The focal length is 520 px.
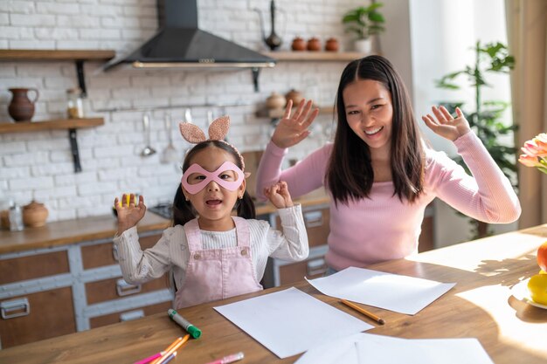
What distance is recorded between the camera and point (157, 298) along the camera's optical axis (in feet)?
9.23

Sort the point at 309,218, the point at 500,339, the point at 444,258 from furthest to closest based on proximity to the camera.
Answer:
the point at 309,218 > the point at 444,258 > the point at 500,339

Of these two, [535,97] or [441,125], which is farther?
[535,97]

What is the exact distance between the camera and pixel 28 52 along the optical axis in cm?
282

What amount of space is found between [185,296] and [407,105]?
95 centimetres

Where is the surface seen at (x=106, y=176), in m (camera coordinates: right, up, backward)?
(-1.06, 0.03, -3.27)

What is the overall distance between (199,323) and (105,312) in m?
1.74

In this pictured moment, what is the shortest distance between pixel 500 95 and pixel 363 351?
10.8ft

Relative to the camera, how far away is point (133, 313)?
9.05 ft

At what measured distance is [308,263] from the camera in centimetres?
318

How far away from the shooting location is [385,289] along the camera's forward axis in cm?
130

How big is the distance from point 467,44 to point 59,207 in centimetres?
309

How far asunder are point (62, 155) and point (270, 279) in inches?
57.9

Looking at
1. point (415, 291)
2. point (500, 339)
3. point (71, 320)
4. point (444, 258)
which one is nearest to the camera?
point (500, 339)

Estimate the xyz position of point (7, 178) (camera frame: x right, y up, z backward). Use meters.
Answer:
(-1.55, 0.02, -3.01)

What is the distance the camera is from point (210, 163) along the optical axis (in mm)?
1440

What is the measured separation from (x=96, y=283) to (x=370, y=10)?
8.66 feet

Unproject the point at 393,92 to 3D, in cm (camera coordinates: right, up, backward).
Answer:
(39, 29, -169)

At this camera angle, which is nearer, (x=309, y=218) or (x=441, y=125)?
(x=441, y=125)

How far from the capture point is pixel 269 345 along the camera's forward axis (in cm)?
102

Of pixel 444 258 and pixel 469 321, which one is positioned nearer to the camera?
pixel 469 321

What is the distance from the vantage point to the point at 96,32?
3199 mm

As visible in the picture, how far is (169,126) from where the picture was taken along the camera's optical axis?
11.2 feet
